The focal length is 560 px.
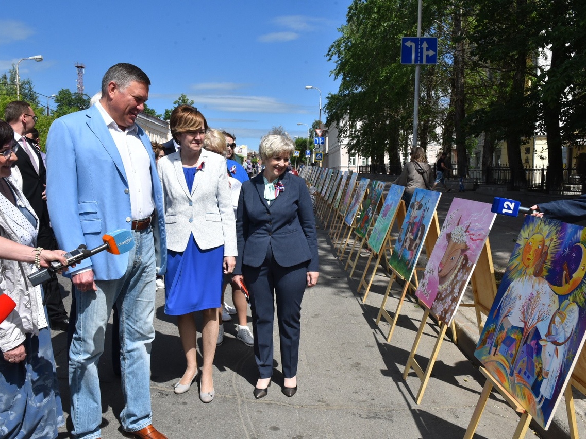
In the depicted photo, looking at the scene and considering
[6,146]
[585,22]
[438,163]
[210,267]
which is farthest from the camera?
[438,163]

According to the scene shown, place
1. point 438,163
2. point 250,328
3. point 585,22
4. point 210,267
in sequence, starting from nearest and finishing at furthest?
point 210,267 → point 250,328 → point 585,22 → point 438,163

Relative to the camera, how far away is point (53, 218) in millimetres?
2929

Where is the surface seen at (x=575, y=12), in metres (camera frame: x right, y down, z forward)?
(6.44, -4.73, 12.81)

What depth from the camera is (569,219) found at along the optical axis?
362 cm

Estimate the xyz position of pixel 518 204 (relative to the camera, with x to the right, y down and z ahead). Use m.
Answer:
(1.29, -0.09, 3.23)

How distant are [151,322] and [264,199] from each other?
1195 mm

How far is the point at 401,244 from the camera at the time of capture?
5.86m

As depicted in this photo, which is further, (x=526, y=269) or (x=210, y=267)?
(x=210, y=267)

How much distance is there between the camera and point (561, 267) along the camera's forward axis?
2.83 metres

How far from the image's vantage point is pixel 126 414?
3395 mm

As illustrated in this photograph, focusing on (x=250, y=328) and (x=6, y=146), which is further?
(x=250, y=328)

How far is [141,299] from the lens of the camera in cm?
340

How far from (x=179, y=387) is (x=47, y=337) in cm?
134

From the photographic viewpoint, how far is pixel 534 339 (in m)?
2.85

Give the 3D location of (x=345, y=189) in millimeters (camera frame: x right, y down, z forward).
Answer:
(1167, -682, 12582)

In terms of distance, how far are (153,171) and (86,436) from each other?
1.58 metres

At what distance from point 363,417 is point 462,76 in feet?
82.2

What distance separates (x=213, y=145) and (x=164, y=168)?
1245 mm

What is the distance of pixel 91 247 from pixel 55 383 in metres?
0.79

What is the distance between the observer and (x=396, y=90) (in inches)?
1026

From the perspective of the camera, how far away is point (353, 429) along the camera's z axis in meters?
3.63

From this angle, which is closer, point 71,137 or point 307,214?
point 71,137
